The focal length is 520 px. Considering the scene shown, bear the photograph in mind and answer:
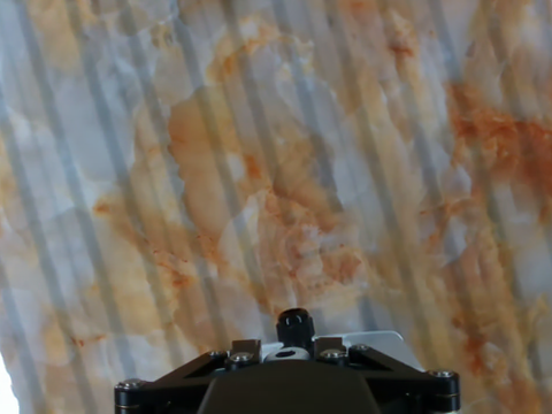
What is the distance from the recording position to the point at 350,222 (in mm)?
422

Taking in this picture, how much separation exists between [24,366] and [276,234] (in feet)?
0.78

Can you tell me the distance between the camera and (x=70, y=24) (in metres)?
0.43

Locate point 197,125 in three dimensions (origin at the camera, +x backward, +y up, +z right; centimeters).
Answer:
(-42.6, 6.6, -6.4)

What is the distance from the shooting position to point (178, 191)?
428 mm

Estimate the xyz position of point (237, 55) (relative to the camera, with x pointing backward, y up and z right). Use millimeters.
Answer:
(-423, 122, -31)

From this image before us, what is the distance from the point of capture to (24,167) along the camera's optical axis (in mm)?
433

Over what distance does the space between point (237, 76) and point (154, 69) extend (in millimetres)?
67

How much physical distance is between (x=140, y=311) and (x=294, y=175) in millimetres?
169

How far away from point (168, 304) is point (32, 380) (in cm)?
13.0

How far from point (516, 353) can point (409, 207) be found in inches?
5.83

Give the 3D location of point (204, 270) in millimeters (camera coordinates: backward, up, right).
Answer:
(-429, -53, -59)

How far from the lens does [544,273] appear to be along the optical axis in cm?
41.6

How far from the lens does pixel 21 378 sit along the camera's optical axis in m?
0.44

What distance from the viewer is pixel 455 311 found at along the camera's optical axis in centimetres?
42.0

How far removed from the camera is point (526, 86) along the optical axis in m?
0.41

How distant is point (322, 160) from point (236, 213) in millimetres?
83

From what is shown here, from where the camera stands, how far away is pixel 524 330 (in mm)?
418
